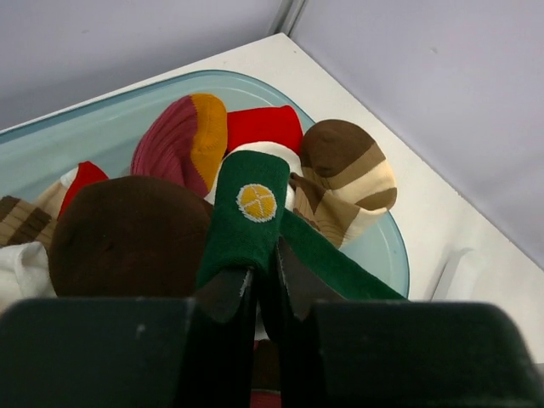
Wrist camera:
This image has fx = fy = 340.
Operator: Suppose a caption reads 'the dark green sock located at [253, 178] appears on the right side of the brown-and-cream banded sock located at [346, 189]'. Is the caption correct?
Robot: no
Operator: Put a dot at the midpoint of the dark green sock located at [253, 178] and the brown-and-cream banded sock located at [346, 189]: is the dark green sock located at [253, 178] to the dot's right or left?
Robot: left
